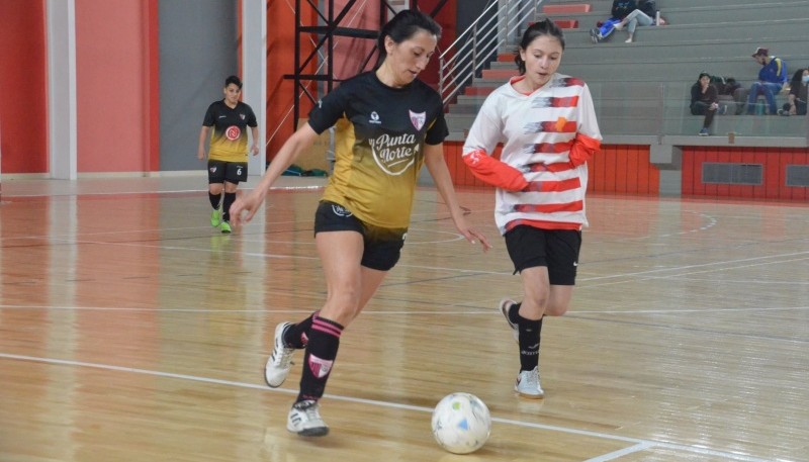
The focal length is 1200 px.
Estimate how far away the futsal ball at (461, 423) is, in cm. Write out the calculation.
Edges: (461, 392), (461, 454)
Actual span ≈ 21.7 cm
Span in pixels = 454 - 392 = 62 px
Distance from the camera = focal length · actual span / span in pixels = 1200 · 21.7 / 62 = 420.0 cm
